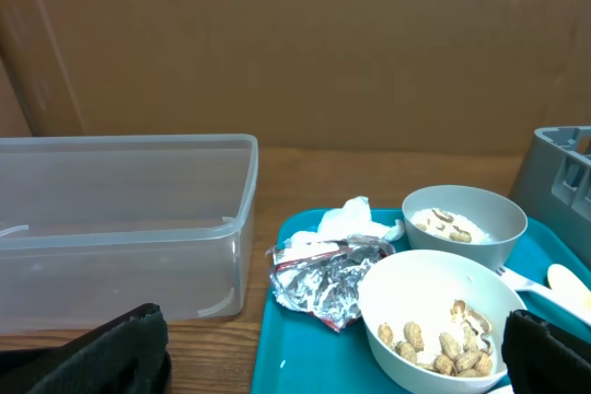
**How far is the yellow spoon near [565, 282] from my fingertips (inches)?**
around 12.5 in

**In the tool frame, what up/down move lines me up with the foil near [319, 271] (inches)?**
down: 4.7 in

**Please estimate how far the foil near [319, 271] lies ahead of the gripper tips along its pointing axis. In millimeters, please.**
around 177 mm

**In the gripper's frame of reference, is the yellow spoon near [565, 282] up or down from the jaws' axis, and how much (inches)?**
down: 5.6 in

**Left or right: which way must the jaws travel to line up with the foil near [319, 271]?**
left

